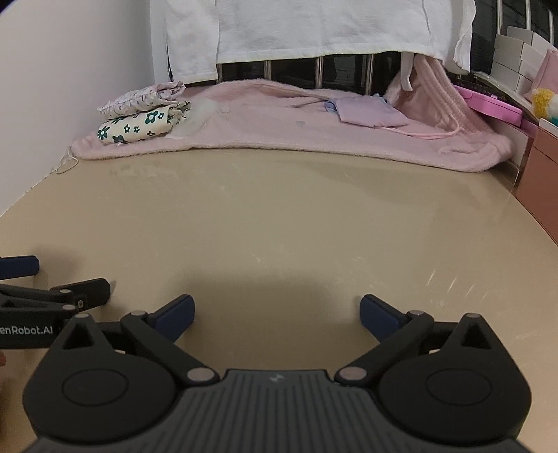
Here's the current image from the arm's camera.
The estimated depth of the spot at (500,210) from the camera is 256 millimeters.
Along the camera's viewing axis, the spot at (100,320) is 131 millimeters out.
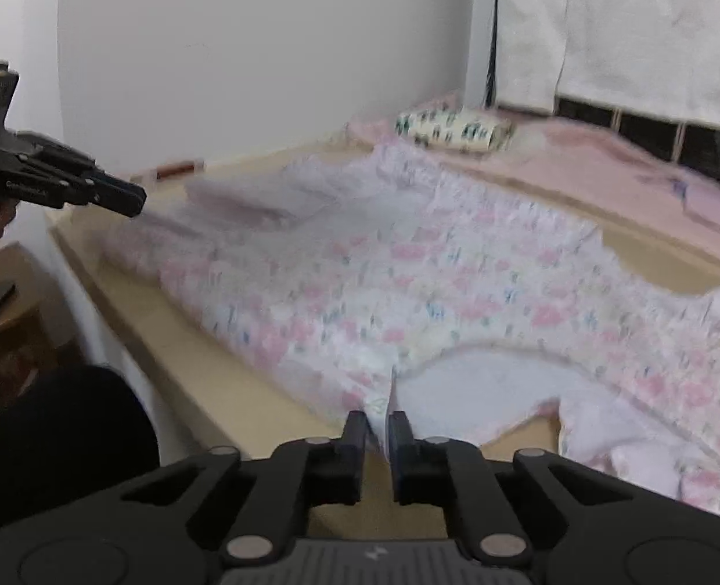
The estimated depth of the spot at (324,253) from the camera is 331 millimeters.
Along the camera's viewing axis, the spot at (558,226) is 388 millimeters out.
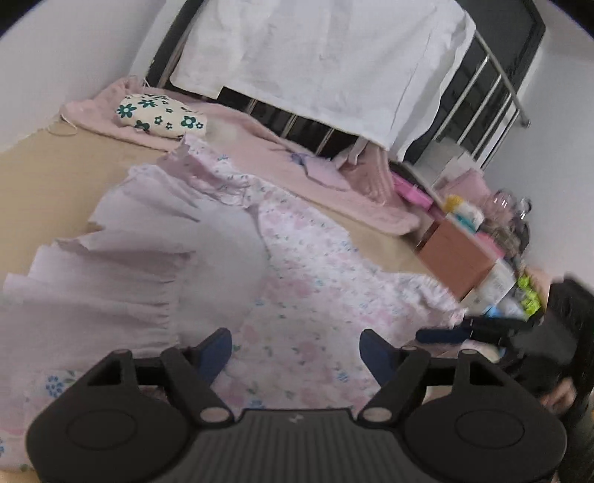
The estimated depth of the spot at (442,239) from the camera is 625 millimeters.
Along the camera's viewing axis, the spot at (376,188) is 771 millimeters out.
